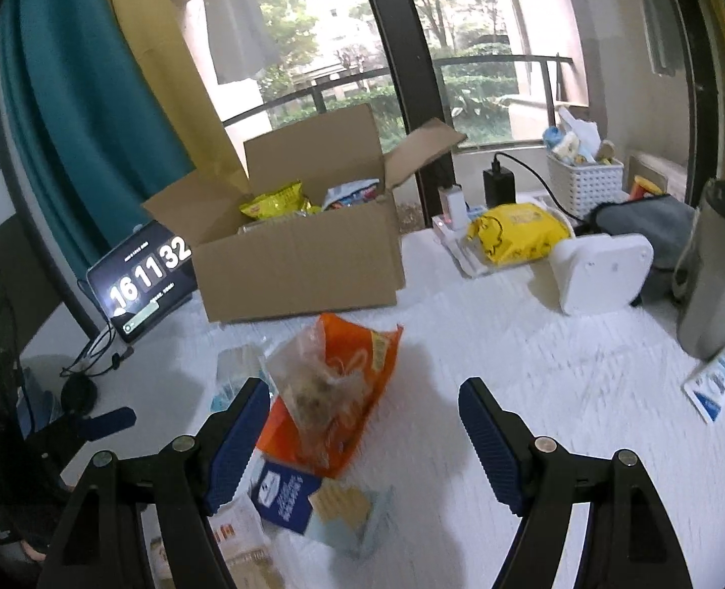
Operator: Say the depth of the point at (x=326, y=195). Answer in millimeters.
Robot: Close to 510 mm.
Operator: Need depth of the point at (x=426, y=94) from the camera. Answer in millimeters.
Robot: Around 467 mm.
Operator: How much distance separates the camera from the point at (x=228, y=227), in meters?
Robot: About 0.476 m.
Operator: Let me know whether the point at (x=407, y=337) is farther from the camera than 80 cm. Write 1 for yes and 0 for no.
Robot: 0
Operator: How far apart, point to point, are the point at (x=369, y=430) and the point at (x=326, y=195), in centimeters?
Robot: Just about 39.1 cm.
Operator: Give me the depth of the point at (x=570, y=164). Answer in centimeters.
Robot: I'd estimate 32.6 cm.
